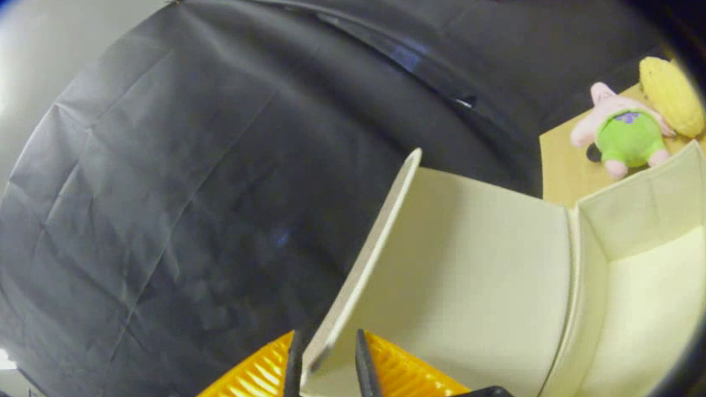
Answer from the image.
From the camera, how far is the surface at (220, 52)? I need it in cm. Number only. 59.2
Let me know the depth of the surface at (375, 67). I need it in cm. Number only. 64.2
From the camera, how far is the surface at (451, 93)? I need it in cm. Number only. 68.5
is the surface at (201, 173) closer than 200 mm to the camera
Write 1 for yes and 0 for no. 0
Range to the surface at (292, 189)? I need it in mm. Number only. 573
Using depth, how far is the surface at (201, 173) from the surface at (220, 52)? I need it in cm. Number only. 40.4
